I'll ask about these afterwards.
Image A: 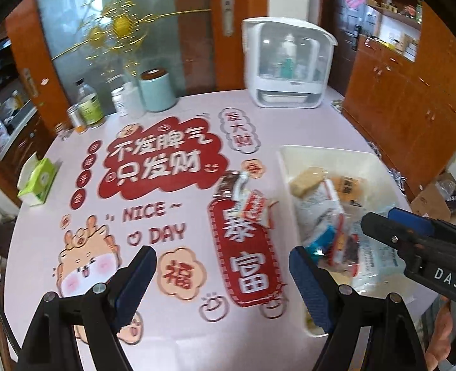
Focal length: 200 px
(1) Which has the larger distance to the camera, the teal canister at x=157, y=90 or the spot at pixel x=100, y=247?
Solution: the teal canister at x=157, y=90
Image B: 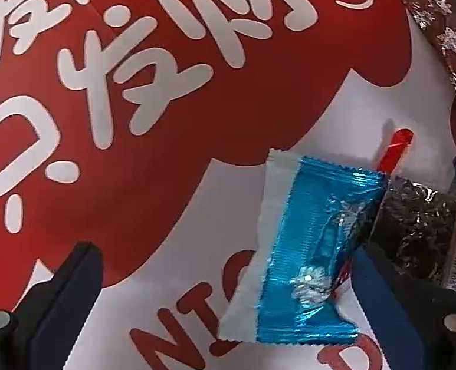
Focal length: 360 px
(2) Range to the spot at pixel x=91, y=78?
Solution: approx. 17.0 cm
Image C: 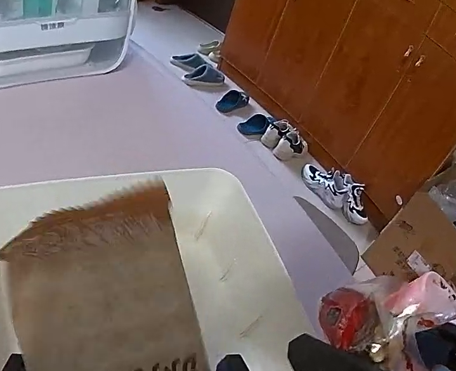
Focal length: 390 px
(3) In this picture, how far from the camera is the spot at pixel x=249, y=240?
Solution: approx. 33.8 cm
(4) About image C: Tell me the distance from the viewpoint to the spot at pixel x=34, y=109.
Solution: approx. 46.9 cm
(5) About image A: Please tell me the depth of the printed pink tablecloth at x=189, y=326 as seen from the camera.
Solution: approx. 23.6 cm
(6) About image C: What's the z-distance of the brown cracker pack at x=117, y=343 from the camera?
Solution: approx. 9.9 cm
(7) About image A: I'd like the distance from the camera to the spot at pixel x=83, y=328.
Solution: approx. 20.4 cm
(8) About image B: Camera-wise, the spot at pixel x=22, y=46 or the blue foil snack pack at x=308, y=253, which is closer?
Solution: the blue foil snack pack at x=308, y=253
